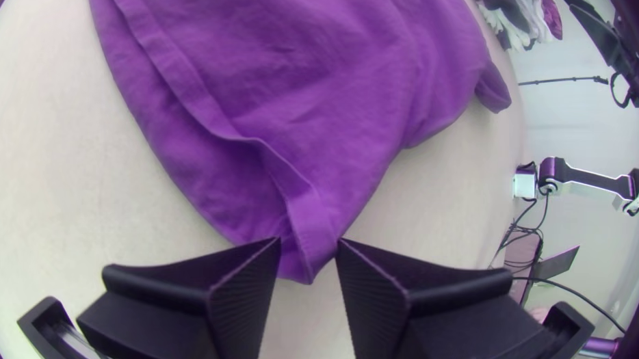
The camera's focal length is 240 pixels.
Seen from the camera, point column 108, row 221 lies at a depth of 87 millimeters.
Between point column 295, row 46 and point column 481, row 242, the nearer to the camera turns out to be point column 295, row 46.
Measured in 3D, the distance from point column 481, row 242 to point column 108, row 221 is 444 millimeters.
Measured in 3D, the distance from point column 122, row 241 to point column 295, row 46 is 146 millimeters.
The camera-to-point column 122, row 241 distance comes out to 91 millimeters.
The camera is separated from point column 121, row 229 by 91 millimeters.
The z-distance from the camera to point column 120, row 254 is 90 millimeters.
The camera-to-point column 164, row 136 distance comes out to 99 millimeters.
